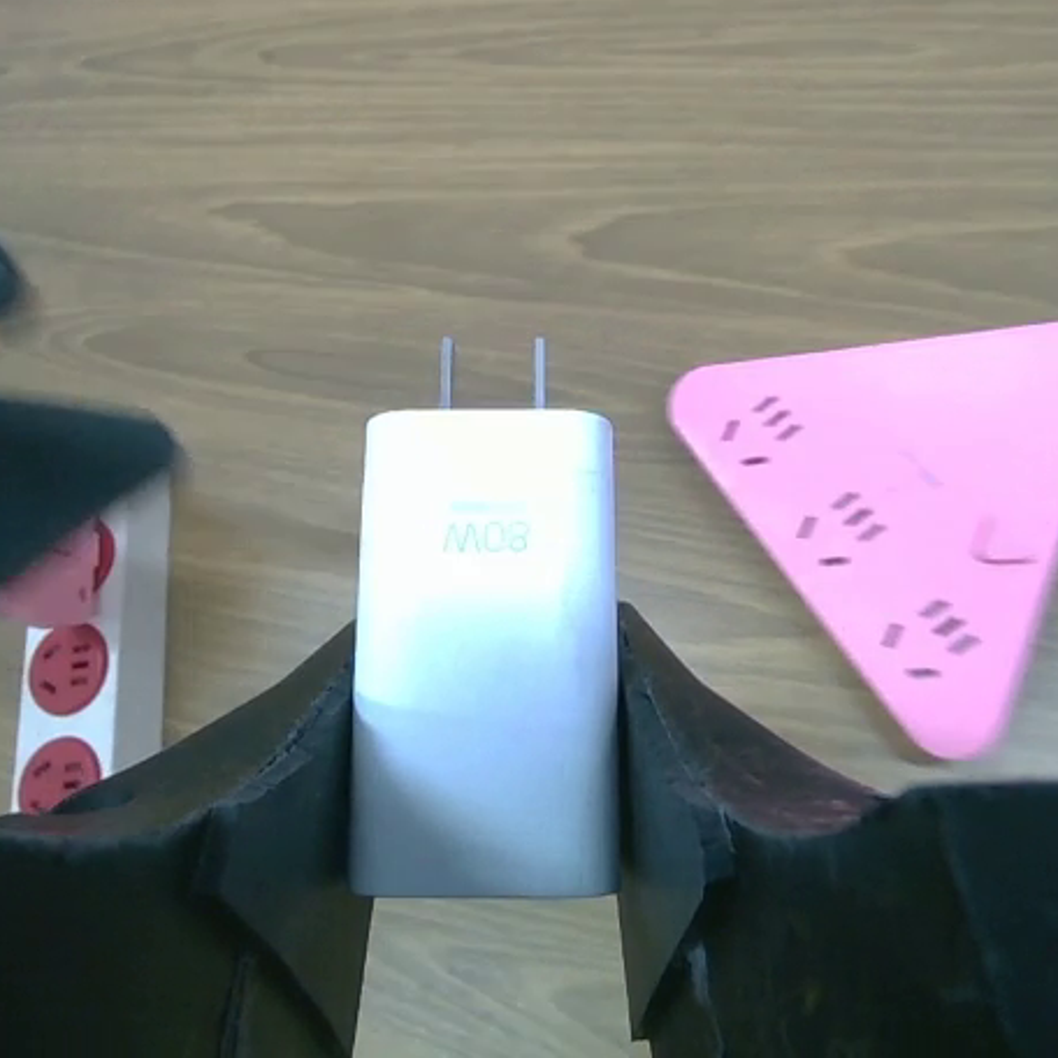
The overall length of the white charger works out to 0.056 m.
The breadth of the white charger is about 0.030 m.
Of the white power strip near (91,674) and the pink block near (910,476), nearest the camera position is the pink block.
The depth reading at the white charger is 0.106 m.
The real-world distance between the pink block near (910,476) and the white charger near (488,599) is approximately 0.212 m.
